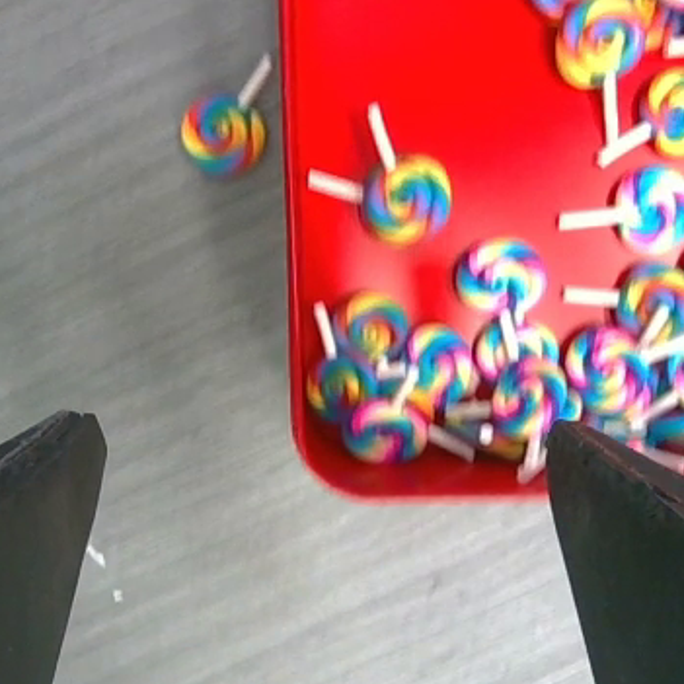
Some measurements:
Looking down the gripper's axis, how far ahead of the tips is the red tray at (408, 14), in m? 0.157
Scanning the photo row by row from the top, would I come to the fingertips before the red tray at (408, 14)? no
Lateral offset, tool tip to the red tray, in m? right 0.027
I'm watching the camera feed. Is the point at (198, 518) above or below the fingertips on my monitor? below
